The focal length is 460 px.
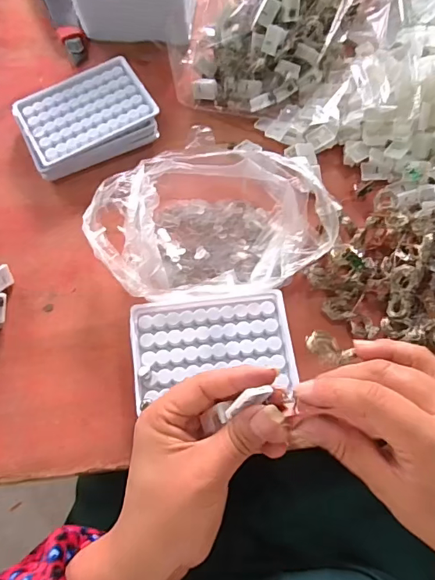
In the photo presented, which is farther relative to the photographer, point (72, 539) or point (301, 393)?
point (72, 539)

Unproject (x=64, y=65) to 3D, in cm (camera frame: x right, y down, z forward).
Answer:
(-18.2, -26.7, 54.6)

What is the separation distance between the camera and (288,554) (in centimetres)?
43.0

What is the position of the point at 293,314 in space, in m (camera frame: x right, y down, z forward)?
(0.072, 0.023, 0.430)

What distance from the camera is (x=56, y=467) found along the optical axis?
0.368 metres

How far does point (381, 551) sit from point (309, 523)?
0.215ft

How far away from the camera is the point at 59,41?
553 mm

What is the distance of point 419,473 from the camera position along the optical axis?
0.725 ft

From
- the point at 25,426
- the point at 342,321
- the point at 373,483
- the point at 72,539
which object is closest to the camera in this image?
the point at 373,483

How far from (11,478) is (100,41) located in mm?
499

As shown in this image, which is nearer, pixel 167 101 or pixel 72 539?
pixel 72 539

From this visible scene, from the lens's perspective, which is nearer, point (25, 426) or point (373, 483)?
point (373, 483)

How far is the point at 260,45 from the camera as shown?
496mm

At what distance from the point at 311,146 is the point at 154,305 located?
242 millimetres

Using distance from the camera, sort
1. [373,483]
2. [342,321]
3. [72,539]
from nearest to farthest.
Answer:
[373,483]
[72,539]
[342,321]

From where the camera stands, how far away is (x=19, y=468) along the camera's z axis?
1.208 feet

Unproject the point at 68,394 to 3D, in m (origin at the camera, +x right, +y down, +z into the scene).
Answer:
(-0.128, 0.090, 0.394)

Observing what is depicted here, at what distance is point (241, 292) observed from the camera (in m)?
0.403

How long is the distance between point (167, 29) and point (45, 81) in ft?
0.505

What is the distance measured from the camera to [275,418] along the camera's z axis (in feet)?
0.835

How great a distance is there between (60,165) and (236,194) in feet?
0.604

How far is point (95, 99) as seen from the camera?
49.1cm

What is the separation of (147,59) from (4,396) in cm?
41.5
